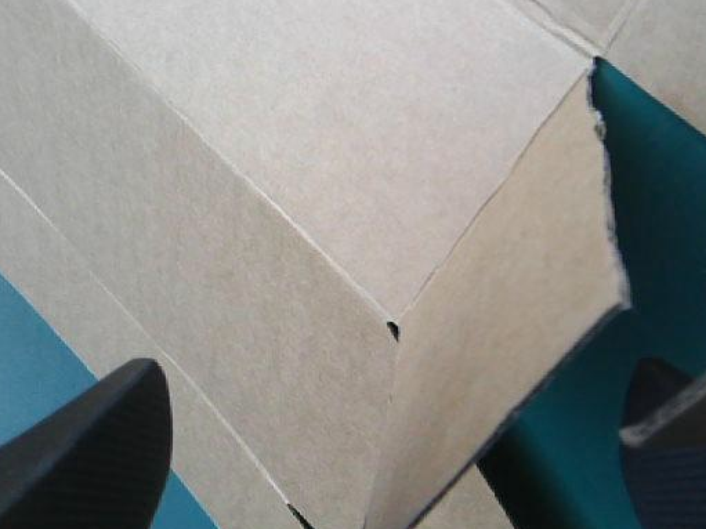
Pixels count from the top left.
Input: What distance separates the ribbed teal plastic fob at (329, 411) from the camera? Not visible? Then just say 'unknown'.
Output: unknown
Input: Pixel (684, 446) or pixel (268, 528): which one is farther away from the camera?
Output: pixel (268, 528)
Input: Estimate depth: the box at (290, 94). Not visible? Then just say 'unknown'.
Output: Approximately 213 millimeters.
Input: How far do you reckon pixel (26, 46) is from pixel (122, 118)?
Output: My estimate is 74 millimeters.
